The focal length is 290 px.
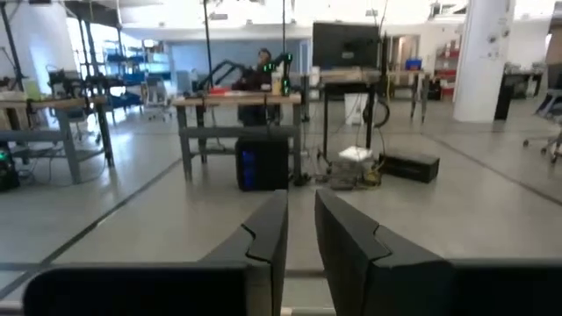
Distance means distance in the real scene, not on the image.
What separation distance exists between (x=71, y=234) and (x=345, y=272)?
2.49 metres

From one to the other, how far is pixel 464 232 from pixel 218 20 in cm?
436.5

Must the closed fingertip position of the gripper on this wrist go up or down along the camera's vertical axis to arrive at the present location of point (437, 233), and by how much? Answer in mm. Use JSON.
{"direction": "down", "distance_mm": 459}

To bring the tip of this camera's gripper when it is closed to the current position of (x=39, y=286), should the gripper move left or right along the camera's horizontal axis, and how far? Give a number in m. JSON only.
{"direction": "left", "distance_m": 0.040}

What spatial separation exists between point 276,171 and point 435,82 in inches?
174.51

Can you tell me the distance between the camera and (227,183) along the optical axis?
108.15 inches

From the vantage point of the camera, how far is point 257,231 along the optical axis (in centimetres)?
7.2

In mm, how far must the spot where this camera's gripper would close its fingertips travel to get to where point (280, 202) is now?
21

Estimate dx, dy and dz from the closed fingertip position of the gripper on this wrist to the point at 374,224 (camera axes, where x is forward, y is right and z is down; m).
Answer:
(-0.034, 0.014, -0.001)

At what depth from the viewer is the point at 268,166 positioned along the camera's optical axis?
7.746 ft

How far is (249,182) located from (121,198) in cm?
115.0

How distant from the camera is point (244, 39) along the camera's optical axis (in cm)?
459.1

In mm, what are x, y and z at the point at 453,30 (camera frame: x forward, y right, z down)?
(4839, 2975, -2145)

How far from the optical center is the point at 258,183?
2.41m

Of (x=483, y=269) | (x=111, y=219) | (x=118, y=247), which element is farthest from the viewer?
(x=111, y=219)

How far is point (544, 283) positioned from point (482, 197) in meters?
2.66

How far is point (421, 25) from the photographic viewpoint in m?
4.82

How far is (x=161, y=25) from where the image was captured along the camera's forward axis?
4.85 m

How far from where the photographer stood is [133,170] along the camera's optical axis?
3103 mm

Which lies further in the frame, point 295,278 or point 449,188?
point 449,188

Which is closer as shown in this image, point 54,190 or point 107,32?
point 54,190

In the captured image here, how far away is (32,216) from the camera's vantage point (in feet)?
7.38

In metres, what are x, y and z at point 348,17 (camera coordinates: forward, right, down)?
(4.086, 0.987, -1.991)

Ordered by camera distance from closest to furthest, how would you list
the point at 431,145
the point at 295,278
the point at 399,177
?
the point at 295,278 → the point at 399,177 → the point at 431,145

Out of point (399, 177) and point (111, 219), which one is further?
point (399, 177)

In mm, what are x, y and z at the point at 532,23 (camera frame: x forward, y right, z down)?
(4396, 3923, -2053)

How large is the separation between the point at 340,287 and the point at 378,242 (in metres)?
0.02
